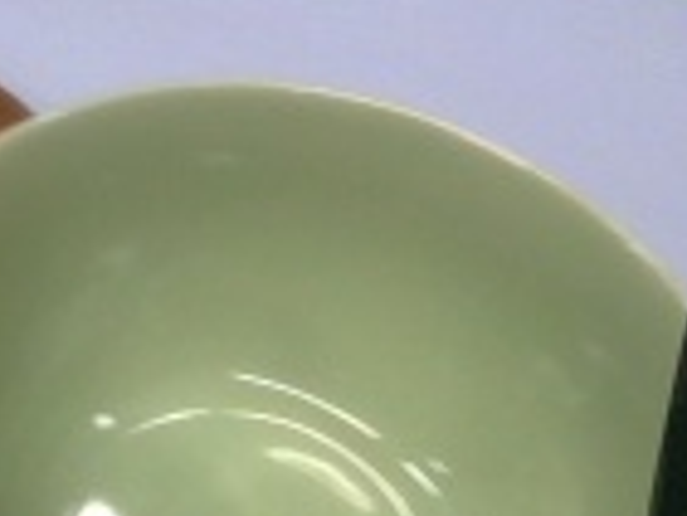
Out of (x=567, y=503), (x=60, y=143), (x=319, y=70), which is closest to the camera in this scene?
(x=60, y=143)

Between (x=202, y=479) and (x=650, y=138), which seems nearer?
(x=202, y=479)

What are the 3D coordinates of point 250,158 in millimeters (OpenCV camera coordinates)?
(-16, -17, 179)

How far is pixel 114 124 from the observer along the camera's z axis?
0.164 metres

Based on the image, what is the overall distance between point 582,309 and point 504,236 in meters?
0.017

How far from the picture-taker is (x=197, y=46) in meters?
0.300

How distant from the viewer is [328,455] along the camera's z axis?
202mm

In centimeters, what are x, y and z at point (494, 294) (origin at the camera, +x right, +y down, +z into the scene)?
(2.4, 0.6, 18.5)

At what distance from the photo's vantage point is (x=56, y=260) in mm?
167

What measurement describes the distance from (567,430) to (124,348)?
0.076m

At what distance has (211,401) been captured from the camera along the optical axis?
197 millimetres

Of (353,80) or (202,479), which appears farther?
(353,80)

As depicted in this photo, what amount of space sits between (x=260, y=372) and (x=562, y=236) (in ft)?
0.195

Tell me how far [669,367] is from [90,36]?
188mm

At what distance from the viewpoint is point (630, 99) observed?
1.102 ft

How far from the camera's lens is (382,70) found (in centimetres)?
31.4

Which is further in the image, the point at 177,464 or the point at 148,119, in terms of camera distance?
the point at 177,464

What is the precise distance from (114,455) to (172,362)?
20 millimetres

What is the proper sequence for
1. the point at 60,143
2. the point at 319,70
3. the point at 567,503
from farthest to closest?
the point at 319,70
the point at 567,503
the point at 60,143

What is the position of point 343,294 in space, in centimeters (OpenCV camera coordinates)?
(-0.1, 0.7, 19.3)

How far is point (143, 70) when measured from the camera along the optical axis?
0.939 feet

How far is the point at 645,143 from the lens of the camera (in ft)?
1.058
